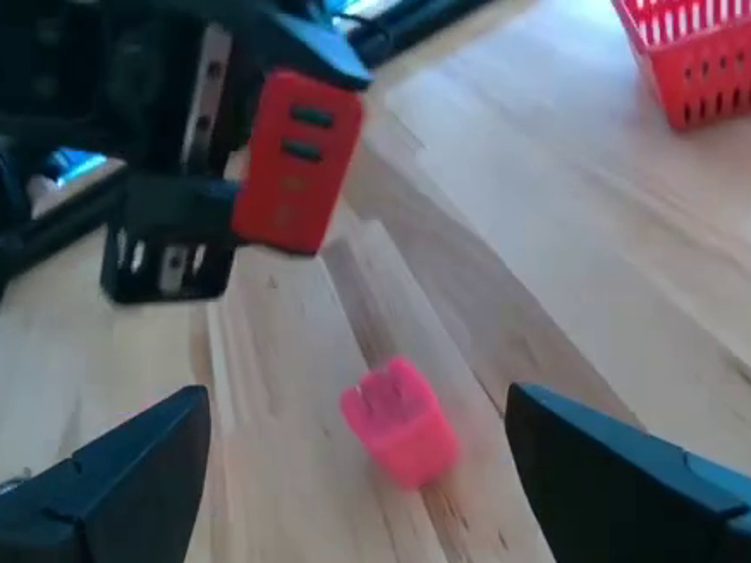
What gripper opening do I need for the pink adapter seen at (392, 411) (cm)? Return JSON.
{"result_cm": 3.2}
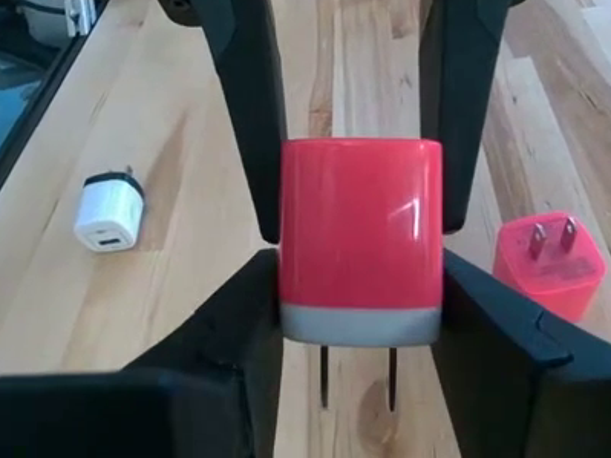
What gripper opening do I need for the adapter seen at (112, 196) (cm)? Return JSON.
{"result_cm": 3.2}
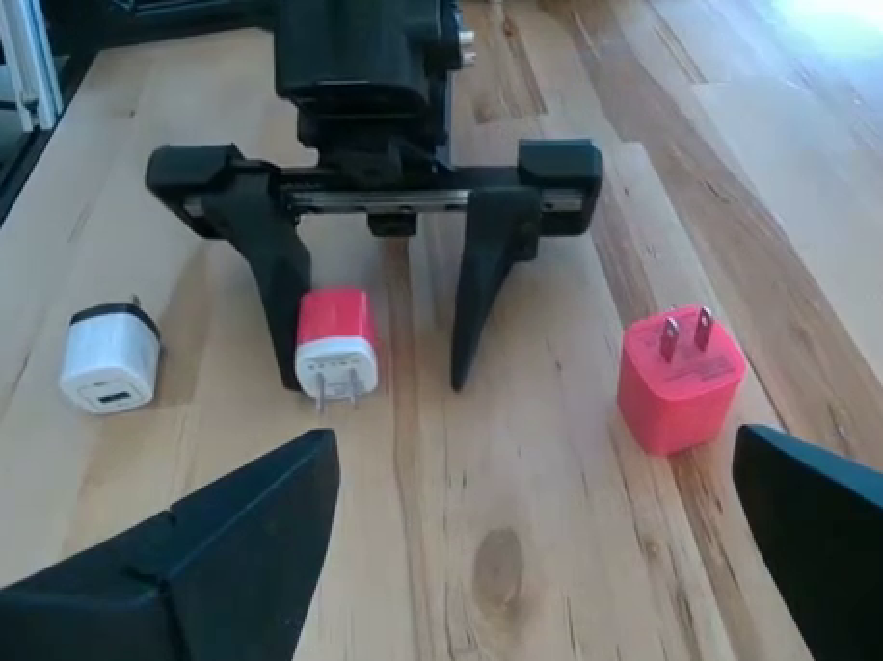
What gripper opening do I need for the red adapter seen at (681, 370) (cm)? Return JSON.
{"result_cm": 4.6}
